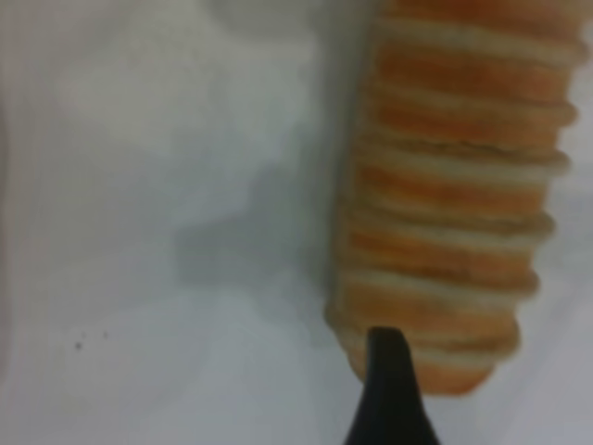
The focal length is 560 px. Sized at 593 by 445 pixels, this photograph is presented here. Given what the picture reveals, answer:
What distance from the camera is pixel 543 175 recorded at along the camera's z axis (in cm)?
15.0

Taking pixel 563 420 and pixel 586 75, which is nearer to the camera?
pixel 586 75

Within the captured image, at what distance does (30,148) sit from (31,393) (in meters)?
0.082

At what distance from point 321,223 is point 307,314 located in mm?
33

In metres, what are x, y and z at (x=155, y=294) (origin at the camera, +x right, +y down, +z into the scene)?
(-0.045, 0.022, 0.185)

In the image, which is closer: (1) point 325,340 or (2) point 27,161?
(2) point 27,161

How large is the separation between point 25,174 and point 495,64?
0.440 ft

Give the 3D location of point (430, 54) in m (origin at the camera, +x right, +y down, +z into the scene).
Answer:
(0.034, -0.043, 0.140)

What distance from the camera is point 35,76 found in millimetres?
161

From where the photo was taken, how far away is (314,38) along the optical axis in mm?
170

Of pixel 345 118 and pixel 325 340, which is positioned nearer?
pixel 345 118

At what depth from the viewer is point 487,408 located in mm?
219

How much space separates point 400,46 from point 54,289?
12.7 cm

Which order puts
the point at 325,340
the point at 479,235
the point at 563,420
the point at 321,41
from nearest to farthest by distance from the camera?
the point at 479,235 < the point at 321,41 < the point at 325,340 < the point at 563,420

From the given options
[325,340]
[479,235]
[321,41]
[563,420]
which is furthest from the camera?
[563,420]

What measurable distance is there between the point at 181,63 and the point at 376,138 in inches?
2.46

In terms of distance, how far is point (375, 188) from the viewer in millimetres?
153

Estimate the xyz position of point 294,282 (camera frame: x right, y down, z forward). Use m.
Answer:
(0.001, 0.019, 0.191)

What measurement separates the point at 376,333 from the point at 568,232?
0.386 feet

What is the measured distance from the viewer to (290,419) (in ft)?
0.678

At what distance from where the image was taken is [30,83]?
162 millimetres

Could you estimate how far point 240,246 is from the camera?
0.185 meters

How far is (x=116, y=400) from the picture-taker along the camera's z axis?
194 mm
